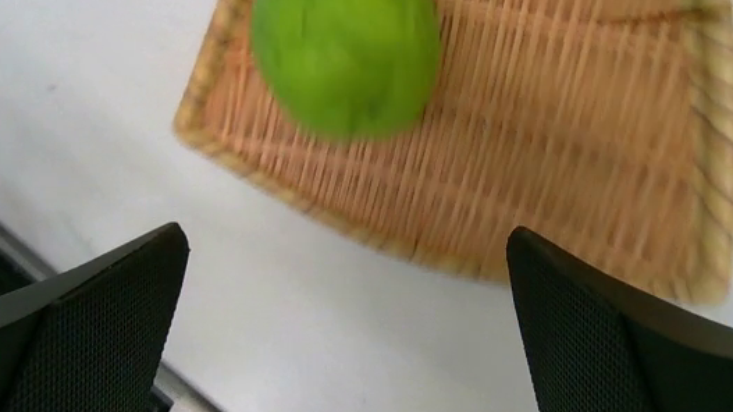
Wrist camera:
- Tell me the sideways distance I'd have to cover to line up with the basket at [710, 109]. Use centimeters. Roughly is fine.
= right 12
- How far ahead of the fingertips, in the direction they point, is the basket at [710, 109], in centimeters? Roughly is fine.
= 4
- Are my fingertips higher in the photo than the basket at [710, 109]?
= no
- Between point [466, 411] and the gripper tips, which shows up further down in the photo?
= point [466, 411]
